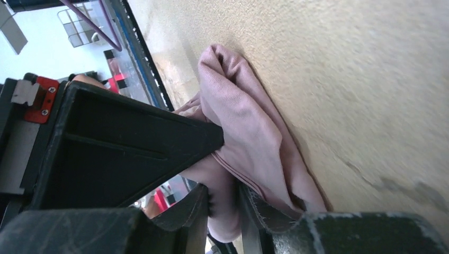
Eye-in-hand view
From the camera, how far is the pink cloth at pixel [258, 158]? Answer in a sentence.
The pink cloth sits about 10.3 centimetres away.
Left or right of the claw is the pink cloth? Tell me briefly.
Right.
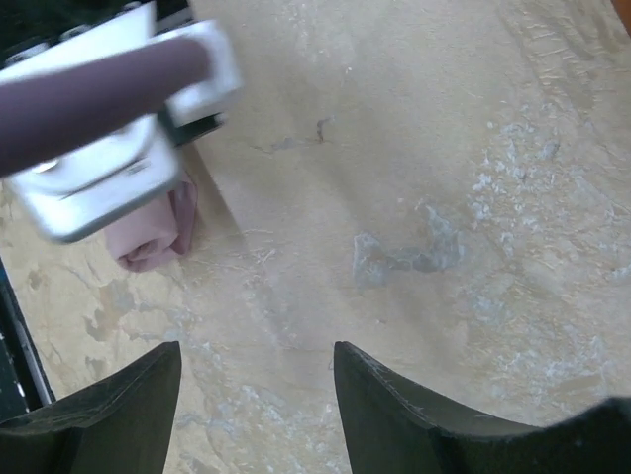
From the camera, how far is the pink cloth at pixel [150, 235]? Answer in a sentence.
The pink cloth sits about 22.6 centimetres away.
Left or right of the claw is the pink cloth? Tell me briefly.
Left.
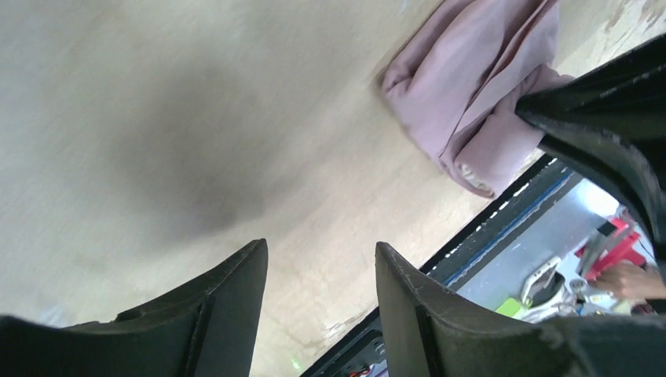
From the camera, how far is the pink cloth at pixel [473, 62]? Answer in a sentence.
The pink cloth sits about 17.1 centimetres away.
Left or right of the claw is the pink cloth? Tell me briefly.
Right.
